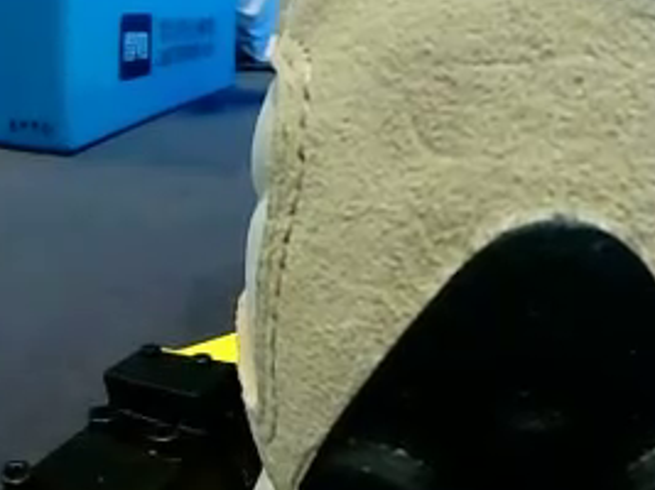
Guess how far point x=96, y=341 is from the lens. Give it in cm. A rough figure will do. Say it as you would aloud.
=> Seventeen centimetres.
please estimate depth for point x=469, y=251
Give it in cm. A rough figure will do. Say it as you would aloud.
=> Five centimetres.
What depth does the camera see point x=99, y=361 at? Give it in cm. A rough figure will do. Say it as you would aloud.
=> Sixteen centimetres.
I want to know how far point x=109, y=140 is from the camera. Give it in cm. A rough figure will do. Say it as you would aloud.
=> Forty centimetres.
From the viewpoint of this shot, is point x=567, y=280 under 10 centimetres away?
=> Yes.
